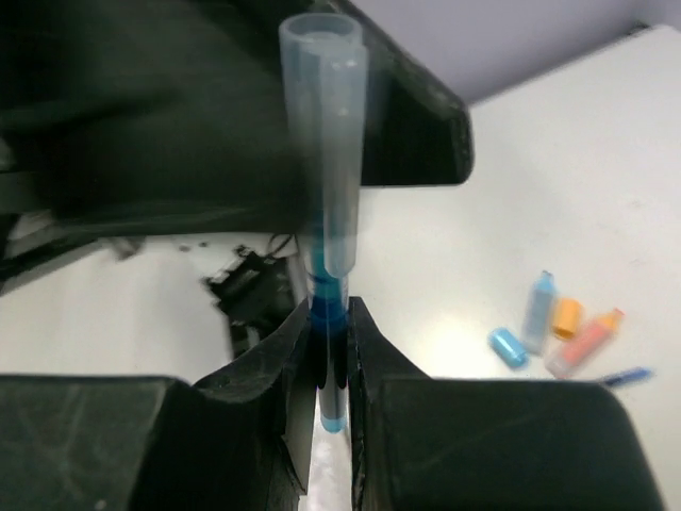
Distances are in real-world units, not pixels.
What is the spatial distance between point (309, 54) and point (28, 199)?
71 mm

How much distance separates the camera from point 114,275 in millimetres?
730

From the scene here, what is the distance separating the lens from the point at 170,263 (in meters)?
0.707

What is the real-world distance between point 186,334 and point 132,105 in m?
0.588

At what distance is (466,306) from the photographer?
51.7 centimetres

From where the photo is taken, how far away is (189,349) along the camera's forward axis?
59.7 cm

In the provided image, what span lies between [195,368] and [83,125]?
55.2cm

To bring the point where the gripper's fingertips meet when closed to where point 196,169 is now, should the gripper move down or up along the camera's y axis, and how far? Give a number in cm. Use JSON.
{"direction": "up", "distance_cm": 3.5}

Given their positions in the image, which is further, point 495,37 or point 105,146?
point 495,37

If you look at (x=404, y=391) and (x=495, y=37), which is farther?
(x=495, y=37)

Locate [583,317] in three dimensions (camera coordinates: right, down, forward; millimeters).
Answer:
(264, 74, 468)

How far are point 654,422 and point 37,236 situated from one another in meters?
1.087

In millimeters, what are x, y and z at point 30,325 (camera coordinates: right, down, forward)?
(-560, 127, 723)

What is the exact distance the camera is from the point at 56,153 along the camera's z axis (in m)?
0.086

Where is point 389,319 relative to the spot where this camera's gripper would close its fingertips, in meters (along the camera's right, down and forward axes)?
(0.057, 0.067, 0.387)

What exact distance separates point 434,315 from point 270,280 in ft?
0.677

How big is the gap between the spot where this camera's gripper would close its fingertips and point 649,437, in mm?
409

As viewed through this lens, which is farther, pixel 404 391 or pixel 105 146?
pixel 105 146

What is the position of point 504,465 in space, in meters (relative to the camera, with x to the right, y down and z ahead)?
(0.011, 0.016, 0.030)

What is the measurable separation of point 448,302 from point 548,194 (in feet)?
0.695

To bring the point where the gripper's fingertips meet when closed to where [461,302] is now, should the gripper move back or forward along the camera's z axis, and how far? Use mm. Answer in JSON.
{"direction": "forward", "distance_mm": 372}

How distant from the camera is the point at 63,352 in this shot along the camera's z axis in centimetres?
66.3

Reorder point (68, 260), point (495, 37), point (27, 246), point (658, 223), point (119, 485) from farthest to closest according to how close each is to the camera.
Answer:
point (27, 246), point (68, 260), point (495, 37), point (658, 223), point (119, 485)

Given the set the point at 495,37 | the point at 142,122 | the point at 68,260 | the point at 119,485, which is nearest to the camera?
the point at 119,485

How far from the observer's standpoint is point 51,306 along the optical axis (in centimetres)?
73.4

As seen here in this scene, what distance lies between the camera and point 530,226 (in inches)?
21.73

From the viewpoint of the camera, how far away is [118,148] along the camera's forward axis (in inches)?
3.27
